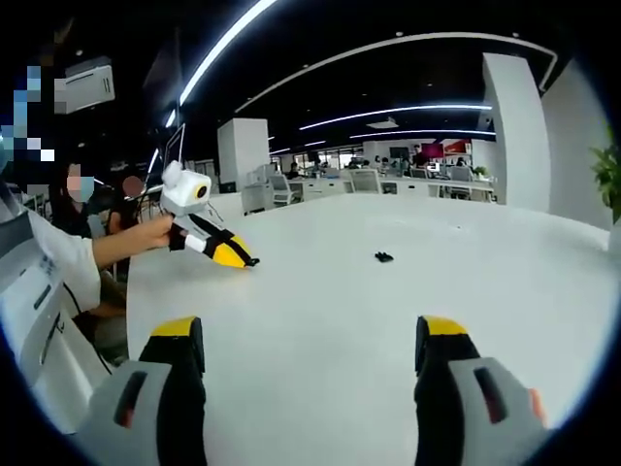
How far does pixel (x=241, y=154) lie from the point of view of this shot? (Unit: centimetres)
439.7 centimetres
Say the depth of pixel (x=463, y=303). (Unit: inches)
6.7 inches
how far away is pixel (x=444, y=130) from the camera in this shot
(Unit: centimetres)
419.7 centimetres
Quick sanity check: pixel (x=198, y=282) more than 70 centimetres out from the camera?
no
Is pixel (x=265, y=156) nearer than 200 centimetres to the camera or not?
no
